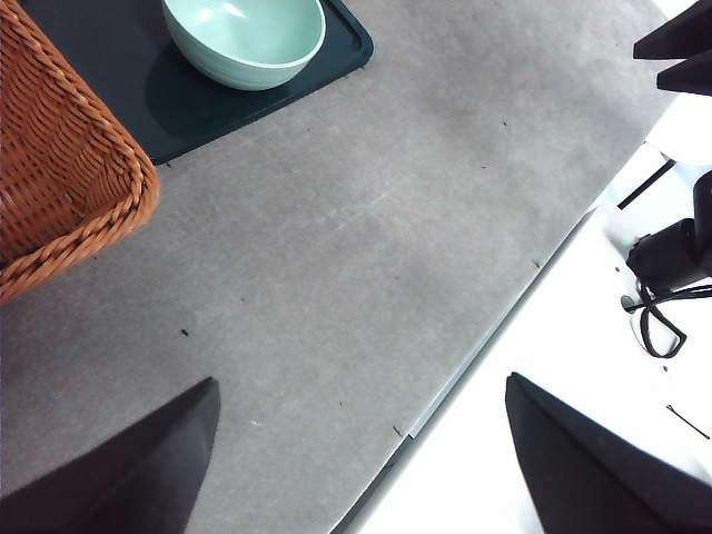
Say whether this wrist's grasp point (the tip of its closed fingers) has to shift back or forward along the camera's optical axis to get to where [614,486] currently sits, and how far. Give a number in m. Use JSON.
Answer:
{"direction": "back", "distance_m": 0.046}

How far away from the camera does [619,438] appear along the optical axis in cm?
9.0

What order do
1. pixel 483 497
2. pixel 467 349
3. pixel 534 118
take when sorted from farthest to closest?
pixel 534 118
pixel 467 349
pixel 483 497

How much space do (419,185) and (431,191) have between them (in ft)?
0.039

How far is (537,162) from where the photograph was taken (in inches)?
21.00

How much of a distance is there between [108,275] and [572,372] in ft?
1.225

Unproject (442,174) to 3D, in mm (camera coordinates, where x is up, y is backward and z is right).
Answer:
(87, -469, 72)

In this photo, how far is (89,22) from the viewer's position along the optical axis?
37.0cm

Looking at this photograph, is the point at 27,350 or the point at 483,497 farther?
the point at 483,497

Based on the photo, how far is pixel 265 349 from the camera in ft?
1.106

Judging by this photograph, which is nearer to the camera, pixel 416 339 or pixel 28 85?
pixel 28 85

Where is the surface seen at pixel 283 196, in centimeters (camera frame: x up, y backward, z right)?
(5.5, -38.8, -6.2)

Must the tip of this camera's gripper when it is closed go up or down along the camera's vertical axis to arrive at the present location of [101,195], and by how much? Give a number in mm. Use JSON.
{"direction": "up", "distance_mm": 72}

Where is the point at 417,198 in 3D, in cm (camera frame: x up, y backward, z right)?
(6.1, -44.5, 4.7)

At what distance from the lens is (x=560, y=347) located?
44.8 cm

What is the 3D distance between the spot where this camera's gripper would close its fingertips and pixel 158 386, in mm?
221

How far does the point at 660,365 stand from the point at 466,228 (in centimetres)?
23.7

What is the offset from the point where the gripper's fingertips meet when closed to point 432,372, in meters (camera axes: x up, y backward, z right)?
(-0.050, -0.261, 0.051)

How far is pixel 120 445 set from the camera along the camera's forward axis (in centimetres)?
8.9

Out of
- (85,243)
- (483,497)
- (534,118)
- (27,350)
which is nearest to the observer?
(85,243)

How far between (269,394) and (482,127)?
34.7cm

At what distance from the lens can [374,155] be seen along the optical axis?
17.43 inches

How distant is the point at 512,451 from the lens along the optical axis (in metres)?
0.386

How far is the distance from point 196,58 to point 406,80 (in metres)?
0.216

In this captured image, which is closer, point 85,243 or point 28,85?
point 85,243

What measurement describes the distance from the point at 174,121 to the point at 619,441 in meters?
0.360

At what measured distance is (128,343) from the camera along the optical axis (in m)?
0.304
